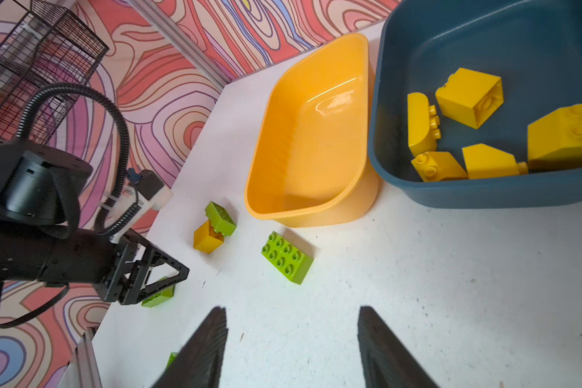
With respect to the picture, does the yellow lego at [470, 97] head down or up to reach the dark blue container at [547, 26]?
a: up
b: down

a

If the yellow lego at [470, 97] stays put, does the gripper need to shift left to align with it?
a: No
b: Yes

a

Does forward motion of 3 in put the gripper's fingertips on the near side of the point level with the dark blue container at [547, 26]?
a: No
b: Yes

b

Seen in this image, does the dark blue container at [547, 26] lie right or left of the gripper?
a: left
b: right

b

